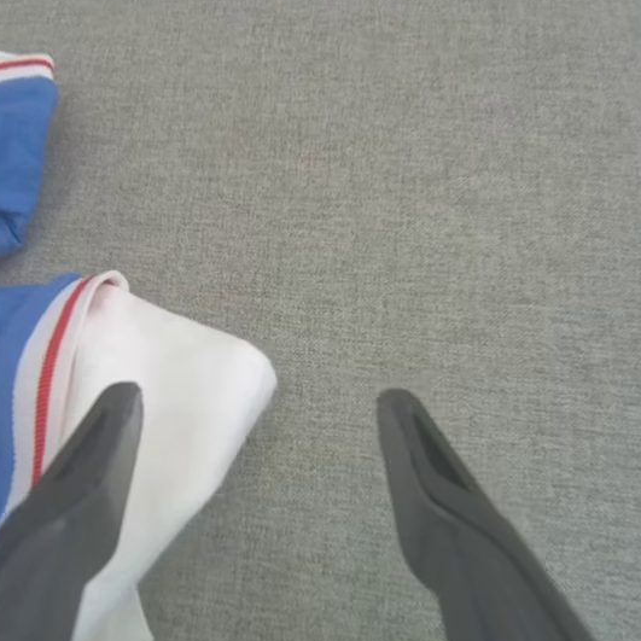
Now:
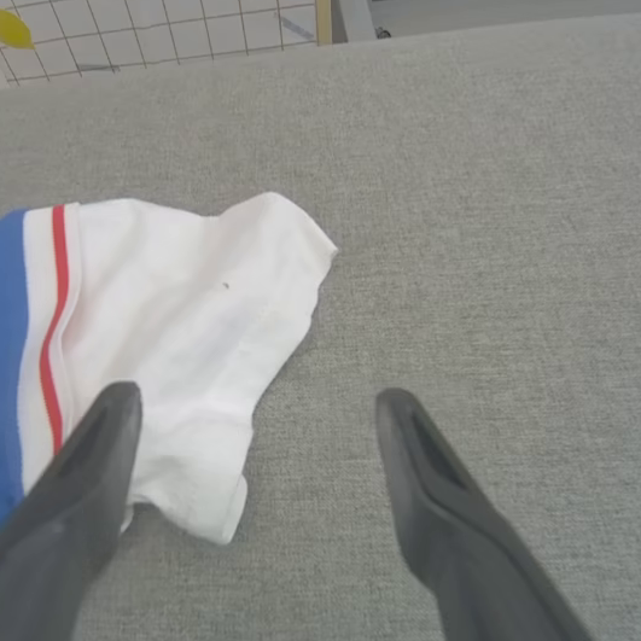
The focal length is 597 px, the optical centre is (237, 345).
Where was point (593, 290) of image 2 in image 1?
out of view
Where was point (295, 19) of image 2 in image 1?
out of view
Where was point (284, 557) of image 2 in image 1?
[432, 402]
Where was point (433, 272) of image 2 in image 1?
[639, 91]
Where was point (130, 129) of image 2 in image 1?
out of view
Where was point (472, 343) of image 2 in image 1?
out of view
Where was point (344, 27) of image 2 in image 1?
out of view
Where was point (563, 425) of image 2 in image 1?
out of view
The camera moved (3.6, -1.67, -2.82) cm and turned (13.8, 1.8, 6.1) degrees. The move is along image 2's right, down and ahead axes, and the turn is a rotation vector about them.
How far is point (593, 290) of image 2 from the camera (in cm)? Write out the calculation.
In image 1: out of view, so can't triangulate
Depth ~ 21.6 cm
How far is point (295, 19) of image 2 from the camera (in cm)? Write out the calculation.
In image 1: out of view, so can't triangulate
Depth ~ 78.9 cm
